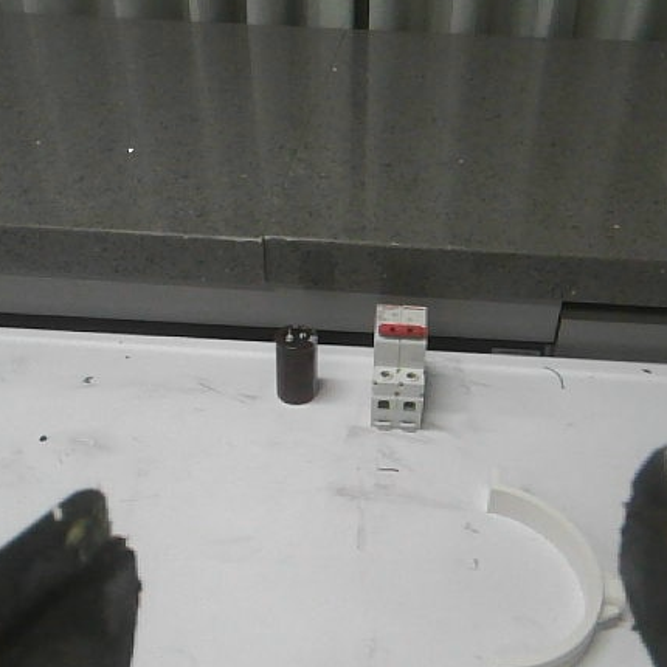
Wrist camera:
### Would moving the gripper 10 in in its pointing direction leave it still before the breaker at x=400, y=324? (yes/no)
yes

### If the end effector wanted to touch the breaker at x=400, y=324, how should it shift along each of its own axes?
right: 2.4 cm; down: 10.5 cm; forward: 38.2 cm

